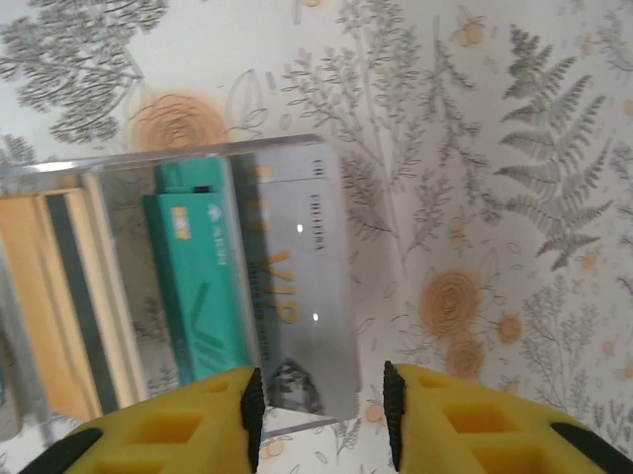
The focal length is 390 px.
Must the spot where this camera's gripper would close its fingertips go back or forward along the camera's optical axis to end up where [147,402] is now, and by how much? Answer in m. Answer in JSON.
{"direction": "back", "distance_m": 0.019}

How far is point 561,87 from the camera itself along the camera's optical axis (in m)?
0.236

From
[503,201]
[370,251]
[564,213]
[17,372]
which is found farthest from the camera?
[564,213]

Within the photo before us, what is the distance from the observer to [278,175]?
12.0cm

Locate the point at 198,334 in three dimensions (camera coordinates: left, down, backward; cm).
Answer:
(4.3, 3.5, -13.8)

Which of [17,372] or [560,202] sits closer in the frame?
[17,372]

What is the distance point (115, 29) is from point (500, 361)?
0.919 ft

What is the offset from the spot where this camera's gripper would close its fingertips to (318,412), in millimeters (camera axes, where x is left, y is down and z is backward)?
(1, 28, -46)

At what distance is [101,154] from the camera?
0.154 meters

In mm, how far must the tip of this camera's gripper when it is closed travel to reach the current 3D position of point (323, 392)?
47

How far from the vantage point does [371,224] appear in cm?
20.3

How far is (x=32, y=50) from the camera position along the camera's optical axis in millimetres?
141

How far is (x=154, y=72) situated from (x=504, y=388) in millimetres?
278

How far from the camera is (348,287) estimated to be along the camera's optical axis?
0.127 meters

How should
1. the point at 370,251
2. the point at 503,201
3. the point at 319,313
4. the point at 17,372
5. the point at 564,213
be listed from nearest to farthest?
the point at 319,313, the point at 17,372, the point at 370,251, the point at 503,201, the point at 564,213

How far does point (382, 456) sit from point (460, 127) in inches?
7.81

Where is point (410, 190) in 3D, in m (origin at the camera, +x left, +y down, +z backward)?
(-0.049, -0.025, -0.209)

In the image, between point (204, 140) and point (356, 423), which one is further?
point (356, 423)

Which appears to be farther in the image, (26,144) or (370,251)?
(370,251)

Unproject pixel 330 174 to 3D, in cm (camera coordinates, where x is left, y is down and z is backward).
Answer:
(-0.3, -1.9, -11.9)

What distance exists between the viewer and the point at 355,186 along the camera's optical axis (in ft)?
0.646

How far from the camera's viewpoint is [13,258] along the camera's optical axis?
0.129m

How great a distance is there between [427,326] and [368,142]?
0.370ft

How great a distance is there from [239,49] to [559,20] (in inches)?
7.60

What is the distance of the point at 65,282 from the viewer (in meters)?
0.125

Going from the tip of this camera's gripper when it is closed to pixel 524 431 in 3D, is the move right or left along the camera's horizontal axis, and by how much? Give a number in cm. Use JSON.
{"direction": "right", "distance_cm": 3.2}

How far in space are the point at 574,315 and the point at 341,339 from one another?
228 millimetres
